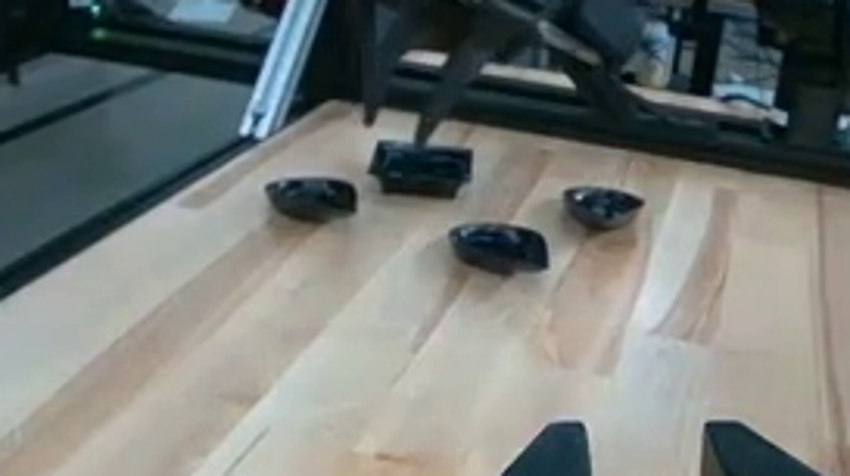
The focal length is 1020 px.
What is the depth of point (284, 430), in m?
0.39
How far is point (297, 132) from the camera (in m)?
0.71
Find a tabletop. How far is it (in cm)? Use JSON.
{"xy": [207, 468], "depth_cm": 36.4}
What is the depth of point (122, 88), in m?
3.69
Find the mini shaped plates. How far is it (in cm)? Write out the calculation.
Position in the image: (499, 244)
Opposite edges: (453, 248), (546, 248)
Size in the image = 546 − 453 = 93 px
Actual size ≈ 5.0 cm
Distance from the camera = focal length × actual size / size in the image = 1020 × 5.0 / 93 = 54.8 cm
